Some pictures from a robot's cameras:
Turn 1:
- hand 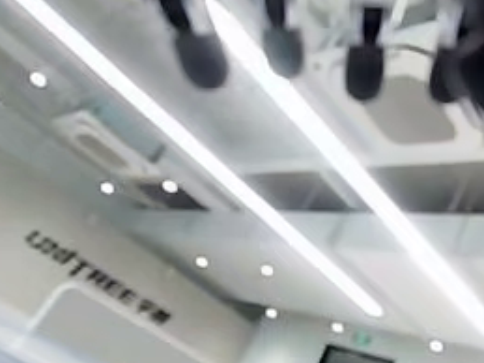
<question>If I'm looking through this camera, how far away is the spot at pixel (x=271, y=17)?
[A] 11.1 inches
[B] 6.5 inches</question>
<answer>B</answer>
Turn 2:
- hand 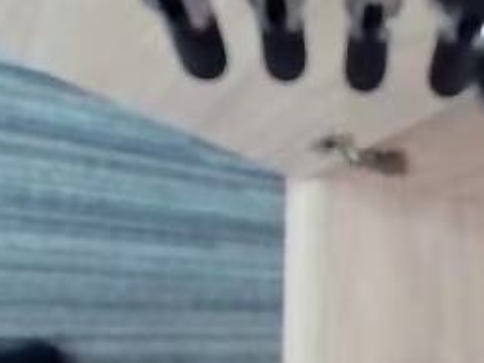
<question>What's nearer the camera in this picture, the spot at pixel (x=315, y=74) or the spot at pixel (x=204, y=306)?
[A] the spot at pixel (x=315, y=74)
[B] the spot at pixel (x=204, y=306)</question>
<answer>A</answer>
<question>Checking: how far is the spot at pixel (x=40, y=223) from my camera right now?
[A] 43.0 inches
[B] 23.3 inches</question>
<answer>B</answer>
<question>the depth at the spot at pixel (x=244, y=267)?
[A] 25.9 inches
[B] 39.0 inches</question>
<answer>A</answer>
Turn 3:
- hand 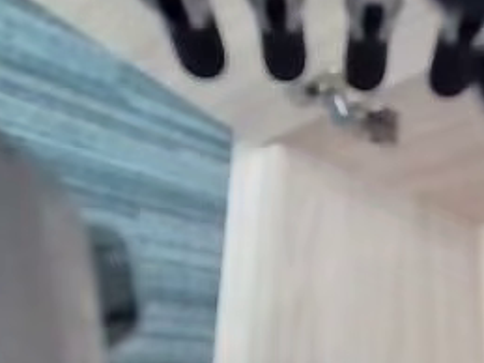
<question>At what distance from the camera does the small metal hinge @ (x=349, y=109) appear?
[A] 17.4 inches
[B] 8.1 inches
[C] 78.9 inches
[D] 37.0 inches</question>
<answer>A</answer>
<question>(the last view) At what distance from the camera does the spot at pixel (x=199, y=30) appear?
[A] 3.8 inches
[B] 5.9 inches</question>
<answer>B</answer>
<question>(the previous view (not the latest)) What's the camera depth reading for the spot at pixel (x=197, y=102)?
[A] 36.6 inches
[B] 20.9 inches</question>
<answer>B</answer>
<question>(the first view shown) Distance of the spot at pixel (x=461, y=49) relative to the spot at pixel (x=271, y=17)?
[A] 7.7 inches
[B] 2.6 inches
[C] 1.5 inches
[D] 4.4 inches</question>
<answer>D</answer>
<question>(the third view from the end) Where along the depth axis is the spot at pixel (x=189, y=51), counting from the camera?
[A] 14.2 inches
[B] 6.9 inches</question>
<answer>B</answer>
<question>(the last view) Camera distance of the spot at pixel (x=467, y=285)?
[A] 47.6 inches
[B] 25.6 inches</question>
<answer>B</answer>
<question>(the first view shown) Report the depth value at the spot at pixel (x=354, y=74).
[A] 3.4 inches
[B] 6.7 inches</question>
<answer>B</answer>
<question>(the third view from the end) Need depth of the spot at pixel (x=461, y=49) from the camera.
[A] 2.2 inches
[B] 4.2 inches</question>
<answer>A</answer>
